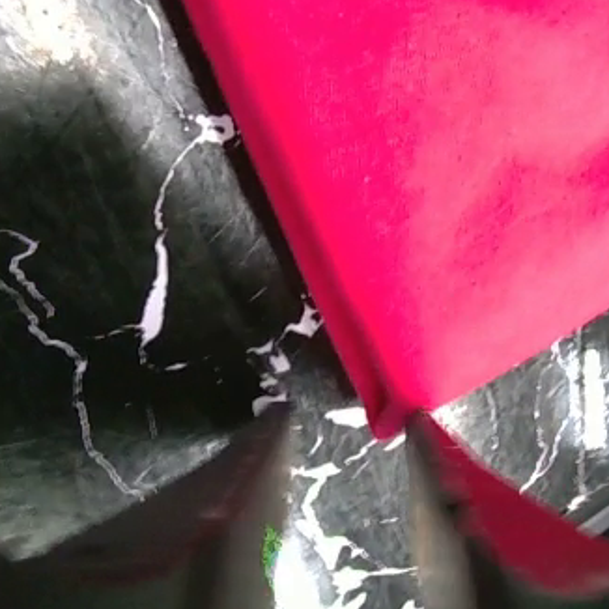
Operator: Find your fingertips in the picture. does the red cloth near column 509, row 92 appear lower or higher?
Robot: higher
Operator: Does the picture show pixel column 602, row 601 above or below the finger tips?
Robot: below
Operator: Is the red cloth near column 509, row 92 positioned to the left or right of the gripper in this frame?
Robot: right
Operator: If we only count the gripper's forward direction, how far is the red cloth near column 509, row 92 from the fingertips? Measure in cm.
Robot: 3.8
